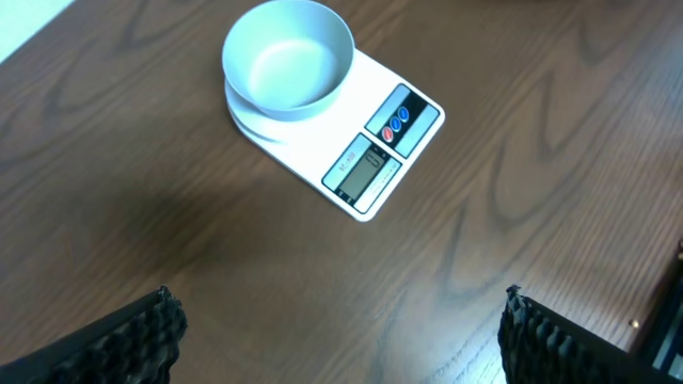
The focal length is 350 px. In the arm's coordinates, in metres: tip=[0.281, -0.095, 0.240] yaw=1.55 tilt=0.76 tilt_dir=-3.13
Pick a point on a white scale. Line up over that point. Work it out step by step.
White scale: pixel (352, 148)
Spot straight below the gripper: (349, 305)
Error right in the picture ≈ 0.002 m
Error up in the picture ≈ 0.152 m
Picture right, in the arm's axes = (cos(yaw), sin(yaw)) = (cos(1.55), sin(1.55)) = (0.021, 1.000)
Picture up, in the arm's axes = (-sin(yaw), cos(yaw)) = (-1.000, 0.021)
Move = error right × picture right + error up × picture up = 0.002 × (0.021, 1.000) + 0.152 × (-1.000, 0.021) = (-0.152, 0.005) m
New position = tip + move = (0.281, -0.095) + (-0.152, 0.005) = (0.129, -0.090) m
Distance to move = √((-0.152)² + 0.005²) = 0.152 m
Lined up to begin with (within 0.02 m)? 0.152 ≥ 0.02, so no
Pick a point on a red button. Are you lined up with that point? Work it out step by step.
Red button: pixel (387, 133)
Spot straight below the gripper: (349, 305)
Error right in the picture ≈ 0.038 m
Error up in the picture ≈ 0.170 m
Picture right, in the arm's axes = (cos(yaw), sin(yaw)) = (cos(1.55), sin(1.55)) = (0.021, 1.000)
Picture up, in the arm's axes = (-sin(yaw), cos(yaw)) = (-1.000, 0.021)
Move = error right × picture right + error up × picture up = 0.038 × (0.021, 1.000) + 0.170 × (-1.000, 0.021) = (-0.169, 0.042) m
New position = tip + move = (0.281, -0.095) + (-0.169, 0.042) = (0.112, -0.053) m
Distance to move = √((-0.169)² + 0.042²) = 0.174 m
Lined up (within 0.02 m)? 0.174 ≥ 0.02, so no
